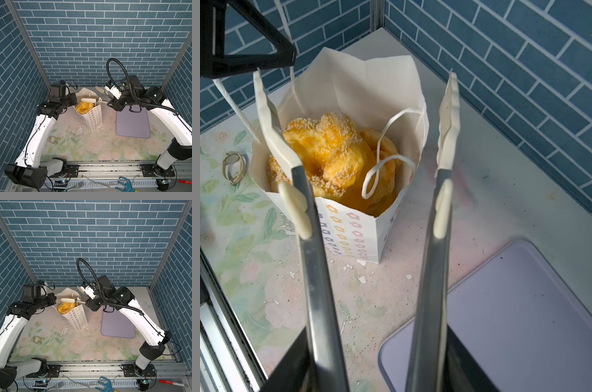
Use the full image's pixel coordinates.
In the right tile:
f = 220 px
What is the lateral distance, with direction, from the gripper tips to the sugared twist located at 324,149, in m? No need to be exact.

Left 0.06m.

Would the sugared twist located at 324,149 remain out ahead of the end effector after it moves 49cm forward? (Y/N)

N.

